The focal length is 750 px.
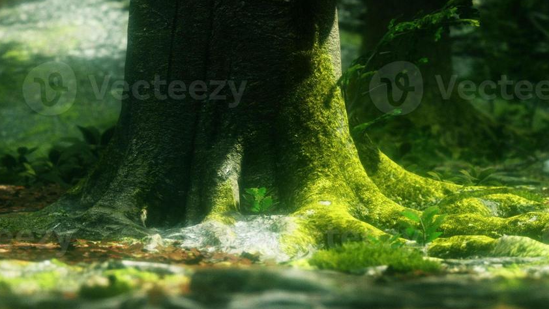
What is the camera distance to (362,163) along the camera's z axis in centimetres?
611

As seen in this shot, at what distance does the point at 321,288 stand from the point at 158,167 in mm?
2525

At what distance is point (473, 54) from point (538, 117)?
6.57 ft

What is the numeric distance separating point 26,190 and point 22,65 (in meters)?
4.91

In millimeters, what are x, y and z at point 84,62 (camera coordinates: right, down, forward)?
(-3080, -1510, 12536)

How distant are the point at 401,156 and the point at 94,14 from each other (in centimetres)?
795

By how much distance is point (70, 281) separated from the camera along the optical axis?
3973mm

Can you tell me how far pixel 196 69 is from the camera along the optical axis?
5.68 metres

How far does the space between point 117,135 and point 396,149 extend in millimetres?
3452

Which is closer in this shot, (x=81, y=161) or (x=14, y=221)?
(x=14, y=221)

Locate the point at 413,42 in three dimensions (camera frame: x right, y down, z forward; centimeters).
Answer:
(116, -93, 607)

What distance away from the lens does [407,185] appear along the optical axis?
6138 millimetres

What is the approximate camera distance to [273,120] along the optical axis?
5.61 m

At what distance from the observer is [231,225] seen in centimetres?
525

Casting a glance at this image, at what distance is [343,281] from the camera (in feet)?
12.7

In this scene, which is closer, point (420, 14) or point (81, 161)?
point (420, 14)

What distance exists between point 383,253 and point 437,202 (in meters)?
1.55

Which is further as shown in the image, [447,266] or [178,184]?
[178,184]

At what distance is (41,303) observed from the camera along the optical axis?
3.36 m

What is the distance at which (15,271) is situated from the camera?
4.18 m

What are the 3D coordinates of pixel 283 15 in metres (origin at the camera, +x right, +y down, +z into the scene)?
(0.07, -1.04, 5.57)

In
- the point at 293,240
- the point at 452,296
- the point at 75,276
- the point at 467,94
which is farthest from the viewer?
the point at 467,94

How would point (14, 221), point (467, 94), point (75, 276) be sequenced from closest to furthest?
point (75, 276), point (14, 221), point (467, 94)
